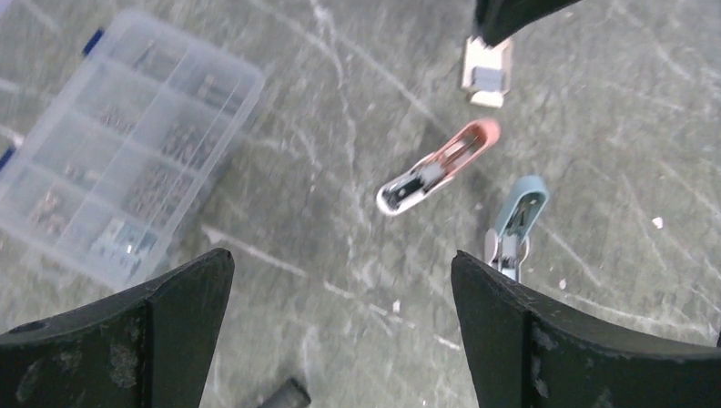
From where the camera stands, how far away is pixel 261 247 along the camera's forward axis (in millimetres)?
328

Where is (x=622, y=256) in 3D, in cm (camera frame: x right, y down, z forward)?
(22.6, 4.5, 33.9)

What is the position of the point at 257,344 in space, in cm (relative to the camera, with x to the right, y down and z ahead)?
(-8.2, 11.2, 30.9)

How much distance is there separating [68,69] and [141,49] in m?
0.096

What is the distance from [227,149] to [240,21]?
13.4cm

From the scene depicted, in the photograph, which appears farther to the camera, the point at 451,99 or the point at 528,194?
the point at 451,99

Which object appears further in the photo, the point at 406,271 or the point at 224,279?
the point at 406,271

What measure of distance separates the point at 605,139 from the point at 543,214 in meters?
0.097

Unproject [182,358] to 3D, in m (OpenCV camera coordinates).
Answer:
(-0.049, 0.043, 0.106)

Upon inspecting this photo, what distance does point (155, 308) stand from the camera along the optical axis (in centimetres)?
9.2

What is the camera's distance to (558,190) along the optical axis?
35.0 cm

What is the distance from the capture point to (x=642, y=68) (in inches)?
15.11

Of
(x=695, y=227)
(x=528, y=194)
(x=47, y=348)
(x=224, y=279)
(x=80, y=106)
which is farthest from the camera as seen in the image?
(x=695, y=227)

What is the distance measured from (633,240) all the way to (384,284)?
222 mm

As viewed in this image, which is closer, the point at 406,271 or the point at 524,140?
the point at 406,271

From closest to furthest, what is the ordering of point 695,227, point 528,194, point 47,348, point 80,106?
1. point 47,348
2. point 528,194
3. point 80,106
4. point 695,227

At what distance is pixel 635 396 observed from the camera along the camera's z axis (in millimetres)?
54

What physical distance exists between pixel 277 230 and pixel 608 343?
288 mm

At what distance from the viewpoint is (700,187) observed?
0.357 metres

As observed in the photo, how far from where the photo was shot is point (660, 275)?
336 mm

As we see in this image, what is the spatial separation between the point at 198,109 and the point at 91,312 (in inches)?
10.13

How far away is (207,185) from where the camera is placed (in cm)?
33.7

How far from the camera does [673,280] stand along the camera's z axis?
0.335m
